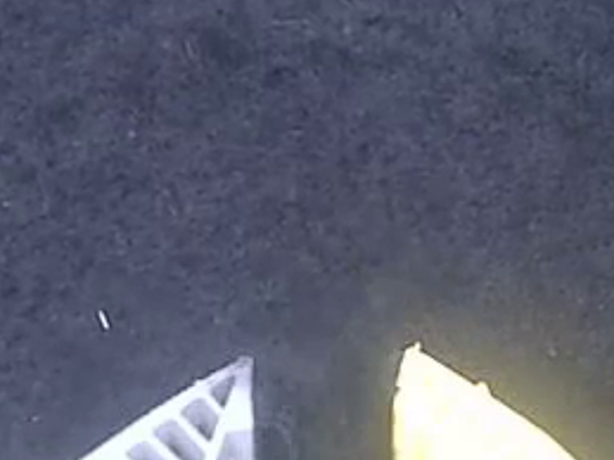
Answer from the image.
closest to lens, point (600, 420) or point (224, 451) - Point (224, 451)
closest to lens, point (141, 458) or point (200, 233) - Point (141, 458)
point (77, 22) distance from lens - 154 mm
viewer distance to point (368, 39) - 161 mm
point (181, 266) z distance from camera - 152 mm
